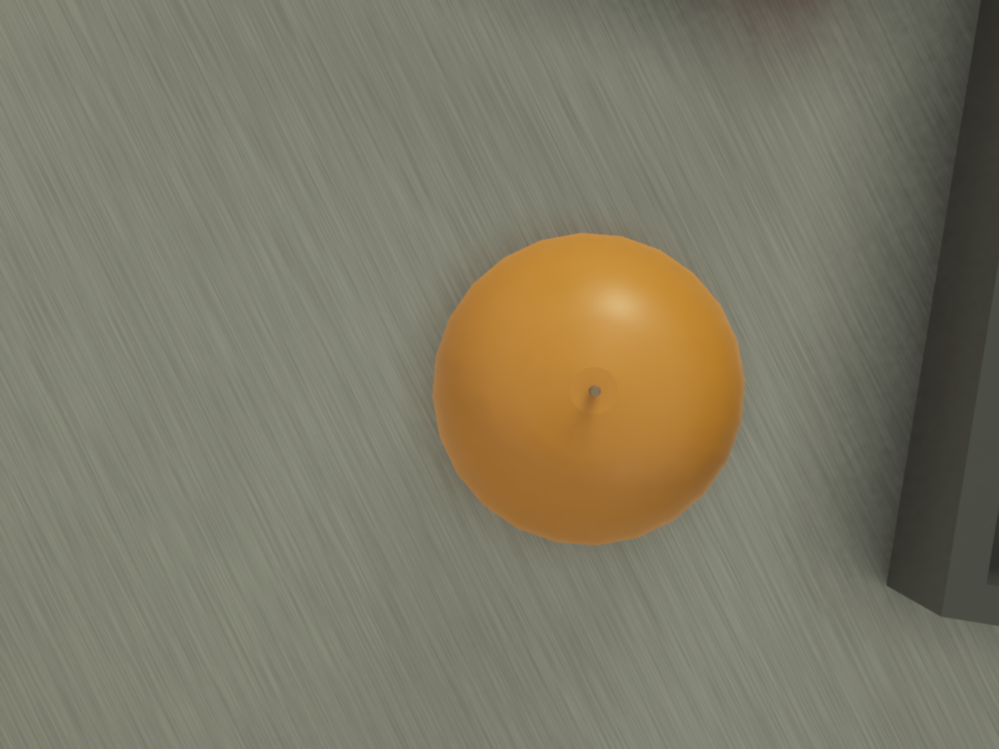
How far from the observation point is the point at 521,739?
604 millimetres

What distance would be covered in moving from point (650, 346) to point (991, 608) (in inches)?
4.02

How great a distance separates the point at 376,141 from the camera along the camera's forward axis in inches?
23.75

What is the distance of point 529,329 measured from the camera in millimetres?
535

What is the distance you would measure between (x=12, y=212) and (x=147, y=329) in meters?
0.048

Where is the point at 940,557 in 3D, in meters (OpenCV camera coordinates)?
(0.107, 0.044, 0.541)

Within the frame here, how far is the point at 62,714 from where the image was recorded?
0.604 m

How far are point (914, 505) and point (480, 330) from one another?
12.8 cm

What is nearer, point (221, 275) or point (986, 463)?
point (986, 463)

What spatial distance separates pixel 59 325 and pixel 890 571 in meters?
0.234

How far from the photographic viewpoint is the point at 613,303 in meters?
0.536

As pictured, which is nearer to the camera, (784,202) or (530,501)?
(530,501)

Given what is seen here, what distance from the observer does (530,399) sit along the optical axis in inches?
20.97

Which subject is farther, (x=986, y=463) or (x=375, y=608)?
(x=375, y=608)

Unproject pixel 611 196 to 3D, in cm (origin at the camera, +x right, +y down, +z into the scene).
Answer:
(3.0, -4.8, 60.3)

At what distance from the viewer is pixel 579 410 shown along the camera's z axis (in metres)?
0.531

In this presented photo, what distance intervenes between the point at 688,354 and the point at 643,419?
0.020m

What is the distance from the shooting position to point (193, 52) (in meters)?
0.603

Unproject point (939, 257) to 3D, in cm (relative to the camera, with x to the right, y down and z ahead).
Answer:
(11.9, -3.2, 60.3)

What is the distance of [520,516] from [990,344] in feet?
0.397

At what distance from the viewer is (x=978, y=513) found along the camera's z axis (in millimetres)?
529
